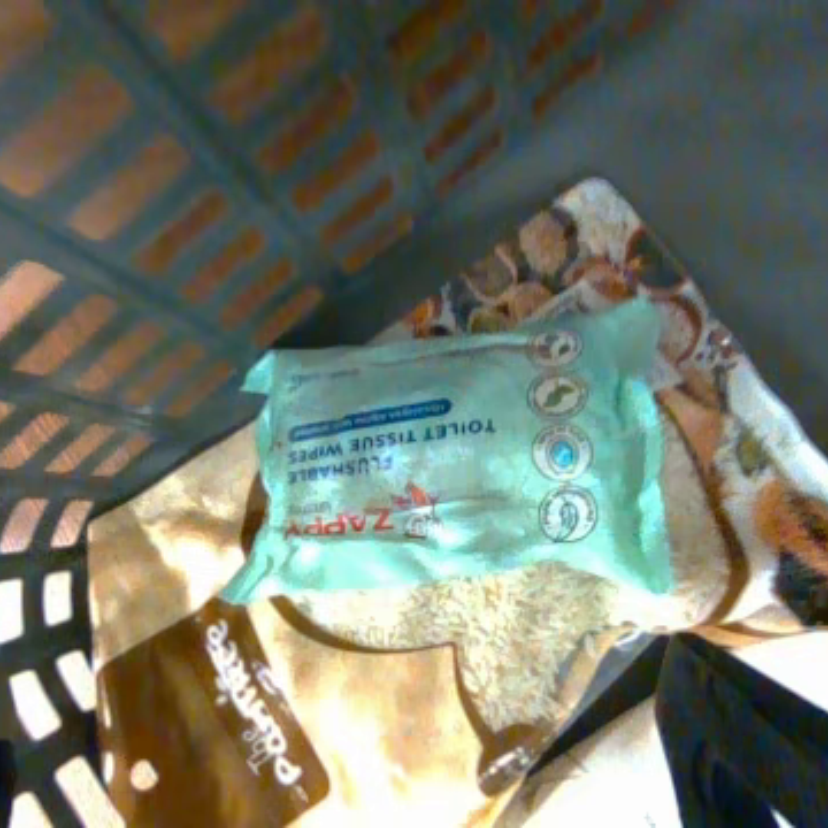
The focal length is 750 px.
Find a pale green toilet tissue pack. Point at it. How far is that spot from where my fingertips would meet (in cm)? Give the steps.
Where the fingertips would meet: pixel (333, 680), depth ≈ 9.5 cm
Pale green toilet tissue pack: pixel (458, 449), depth ≈ 19.1 cm
Ahead = object depth − fingertip depth = 19.1 − 9.5 = 9.6 cm
Right of the fingertips ≈ 3.1 cm
Down from the fingertips ≈ -2.5 cm
Distance = √(ahead² + right² + down²) = √(9.6² + 3.1² + (-2.5)²) = 10.4 cm
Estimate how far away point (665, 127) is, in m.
0.235
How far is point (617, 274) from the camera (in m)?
0.232
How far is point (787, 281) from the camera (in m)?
0.224
